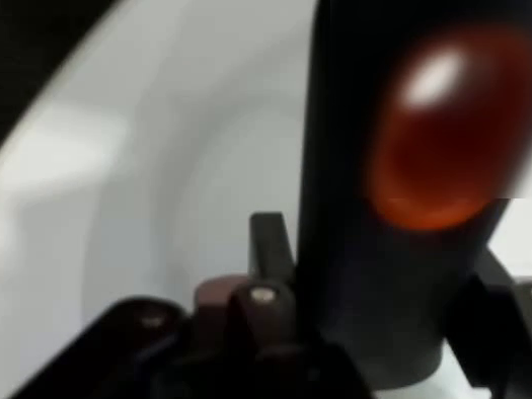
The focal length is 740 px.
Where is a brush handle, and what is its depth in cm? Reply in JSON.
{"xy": [439, 301], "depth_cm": 13.1}
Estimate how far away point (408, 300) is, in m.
0.126
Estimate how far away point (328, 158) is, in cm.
10.7
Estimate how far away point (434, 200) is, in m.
0.102
